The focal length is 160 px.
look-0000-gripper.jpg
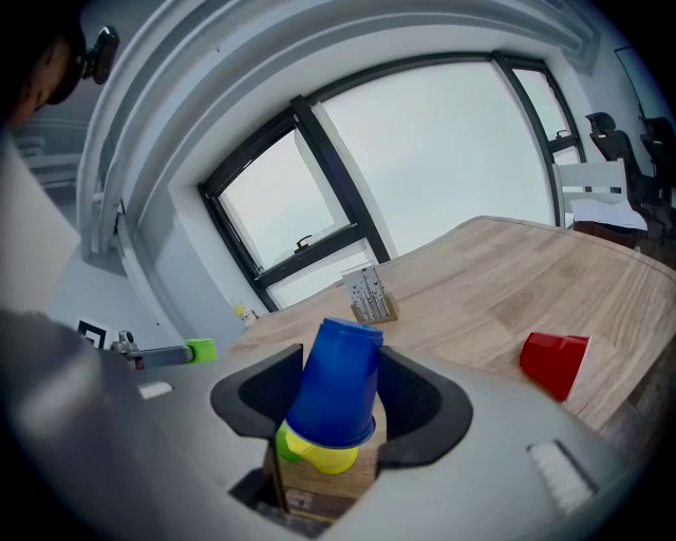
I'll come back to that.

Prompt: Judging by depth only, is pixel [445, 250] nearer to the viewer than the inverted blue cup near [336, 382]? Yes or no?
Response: No

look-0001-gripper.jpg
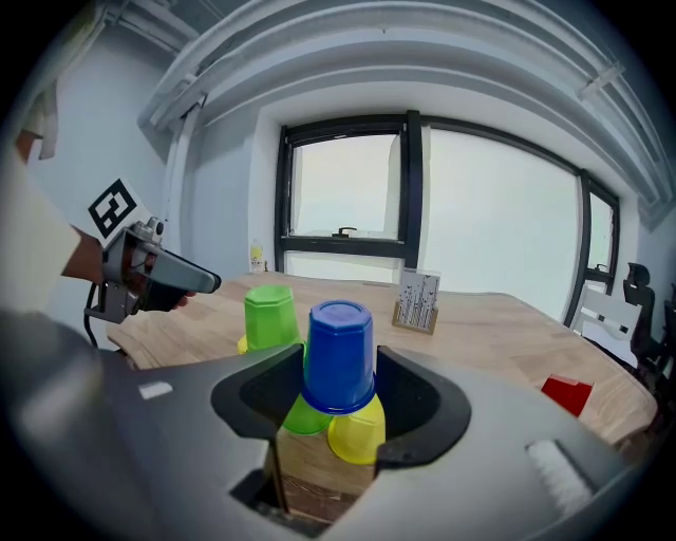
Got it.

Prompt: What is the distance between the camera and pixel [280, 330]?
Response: Maybe 5 inches.

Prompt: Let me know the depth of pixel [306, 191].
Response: 43 inches.

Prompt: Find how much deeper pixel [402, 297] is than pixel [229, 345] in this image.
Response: That's about 4 inches.

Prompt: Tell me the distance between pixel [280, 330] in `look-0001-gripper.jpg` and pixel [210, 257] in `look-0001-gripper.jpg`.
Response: Looks like 49 inches.

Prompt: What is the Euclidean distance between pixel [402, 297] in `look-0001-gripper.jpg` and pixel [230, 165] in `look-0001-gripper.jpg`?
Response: Close to 48 inches.

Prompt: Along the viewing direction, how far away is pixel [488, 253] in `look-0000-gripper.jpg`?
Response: I'd say 13 inches.

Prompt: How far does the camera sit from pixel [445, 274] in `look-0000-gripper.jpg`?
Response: Looks like 15 inches.

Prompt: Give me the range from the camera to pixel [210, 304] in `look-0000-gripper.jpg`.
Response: I'd estimate 35 inches.

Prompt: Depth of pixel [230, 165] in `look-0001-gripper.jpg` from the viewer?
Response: About 32 inches.

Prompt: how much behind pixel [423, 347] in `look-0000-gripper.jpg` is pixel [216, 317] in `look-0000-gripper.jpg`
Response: That's about 26 inches.

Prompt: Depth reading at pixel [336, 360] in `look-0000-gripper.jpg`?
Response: I'd say 3 inches.

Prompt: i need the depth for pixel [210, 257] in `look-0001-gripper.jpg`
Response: 38 inches, roughly.

